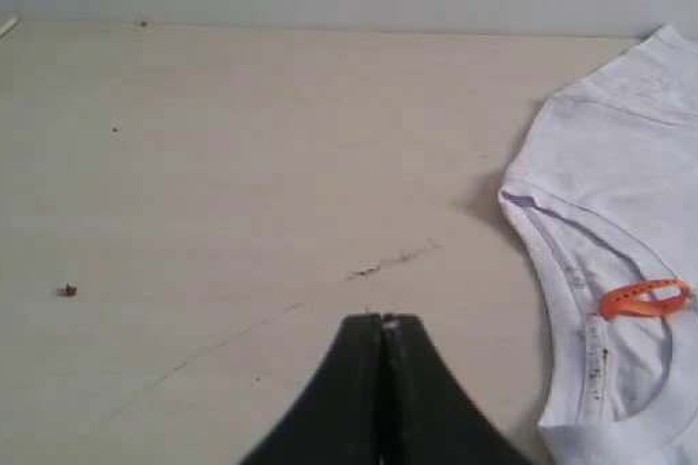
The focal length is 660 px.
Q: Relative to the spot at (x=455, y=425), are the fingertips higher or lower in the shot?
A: The fingertips are higher in the shot.
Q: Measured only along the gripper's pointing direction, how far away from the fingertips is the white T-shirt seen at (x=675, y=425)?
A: About 147 mm.
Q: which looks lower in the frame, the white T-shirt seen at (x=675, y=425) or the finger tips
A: In the frame, the white T-shirt seen at (x=675, y=425) appears lower than the finger tips.
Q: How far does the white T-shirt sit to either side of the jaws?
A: 134 mm right to line up with the white T-shirt.
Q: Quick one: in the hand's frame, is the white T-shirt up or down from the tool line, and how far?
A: Target offset 137 mm down.
